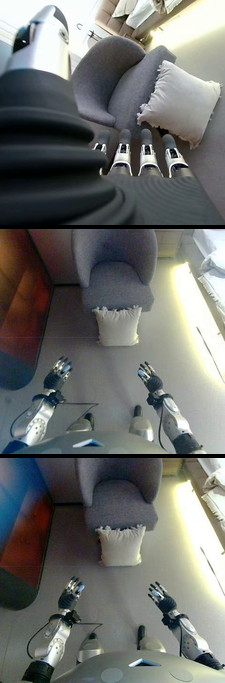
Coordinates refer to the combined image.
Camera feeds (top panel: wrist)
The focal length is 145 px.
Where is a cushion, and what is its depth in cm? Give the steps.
Position in the image: (183, 105)
Endpoints: (151, 92), (210, 118)
Size in pixels = sqrt((210 - 151)**2 + (118 - 92)**2) = 64 px
Physical size ~ 33.7 cm
Depth = focal length * physical size / size in pixels = 145 * 33.7 / 64 = 76.4 cm
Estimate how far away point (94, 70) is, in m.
1.303
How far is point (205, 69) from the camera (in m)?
1.025
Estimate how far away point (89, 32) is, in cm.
214.6
